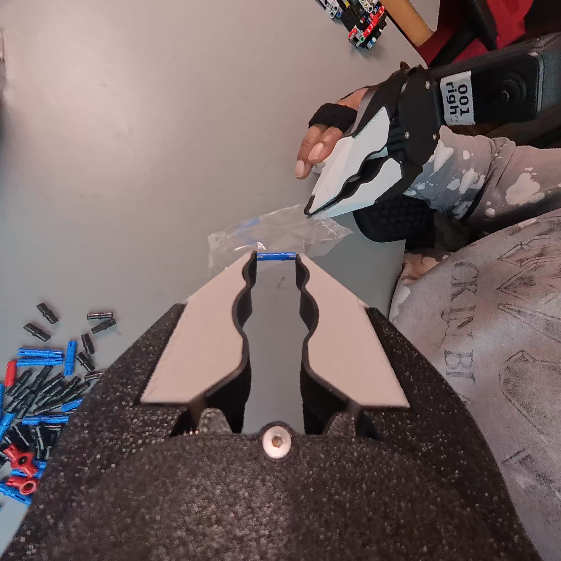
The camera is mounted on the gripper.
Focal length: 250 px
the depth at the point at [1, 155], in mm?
178 mm
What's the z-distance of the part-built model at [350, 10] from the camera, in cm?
38.1 cm
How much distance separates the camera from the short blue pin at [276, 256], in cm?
15.3 cm
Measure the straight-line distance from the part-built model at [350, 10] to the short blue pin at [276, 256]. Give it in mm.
465 mm
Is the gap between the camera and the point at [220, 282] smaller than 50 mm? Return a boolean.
false
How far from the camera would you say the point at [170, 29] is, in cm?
25.6 cm
